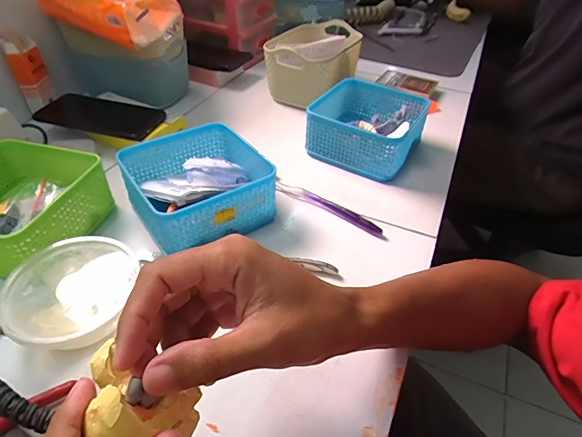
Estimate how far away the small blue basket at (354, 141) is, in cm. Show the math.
Edges: (308, 106), (419, 141)
True span ≈ 15.9 cm
Span in pixels = √((419 - 308)² + (141 - 106)²) = 116 px
Focal length ≈ 400 px
Depth = focal length × true span / span in pixels = 400 × 15.9 / 116 = 54.8 cm
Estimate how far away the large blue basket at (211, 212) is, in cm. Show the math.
Edges: (132, 206), (273, 165)
True span ≈ 16.1 cm
Span in pixels = √((273 - 132)² + (206 - 165)²) = 147 px
Depth = focal length × true span / span in pixels = 400 × 16.1 / 147 = 43.8 cm
